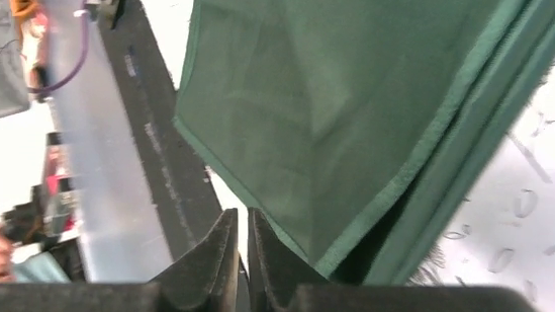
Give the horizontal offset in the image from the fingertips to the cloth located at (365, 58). right: 5.8 centimeters
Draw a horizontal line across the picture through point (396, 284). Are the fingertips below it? no
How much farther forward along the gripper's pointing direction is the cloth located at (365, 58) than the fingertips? 8.0 centimeters
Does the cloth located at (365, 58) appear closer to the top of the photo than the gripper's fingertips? yes
